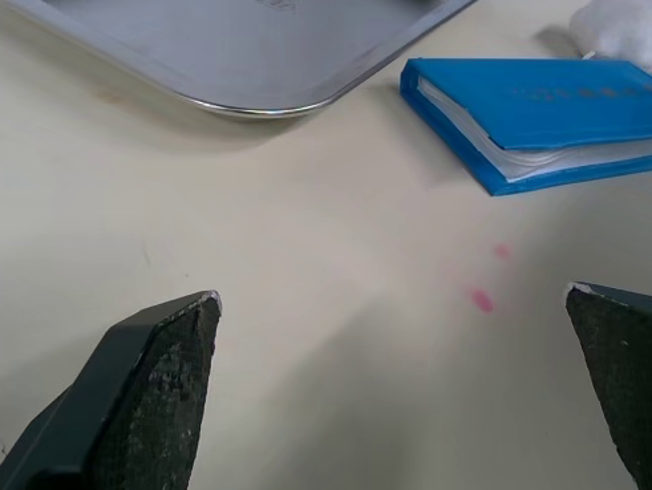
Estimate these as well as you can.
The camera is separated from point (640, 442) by 3.0 in.
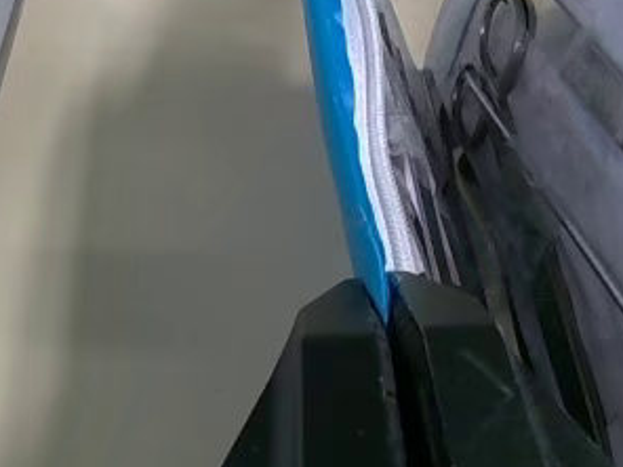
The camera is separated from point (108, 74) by 10.2 in.
